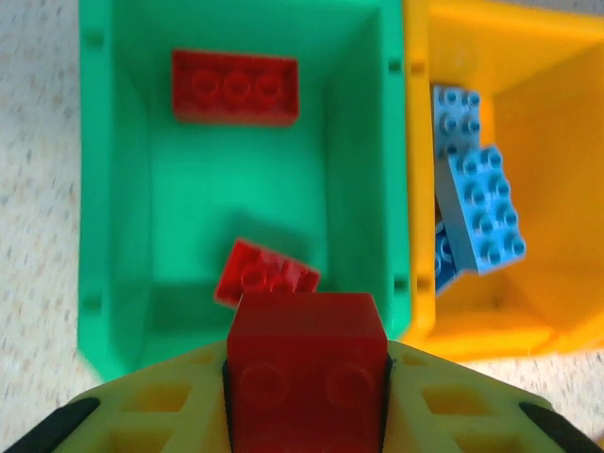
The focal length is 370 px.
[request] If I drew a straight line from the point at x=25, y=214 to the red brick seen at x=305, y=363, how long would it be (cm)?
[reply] About 18.3 cm
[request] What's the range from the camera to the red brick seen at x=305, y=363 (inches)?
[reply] About 2.9 in
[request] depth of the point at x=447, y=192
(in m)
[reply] About 0.199 m
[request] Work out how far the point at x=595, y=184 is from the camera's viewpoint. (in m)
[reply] About 0.187 m
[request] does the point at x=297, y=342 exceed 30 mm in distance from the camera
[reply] Yes
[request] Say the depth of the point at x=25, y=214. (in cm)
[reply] About 18.5 cm
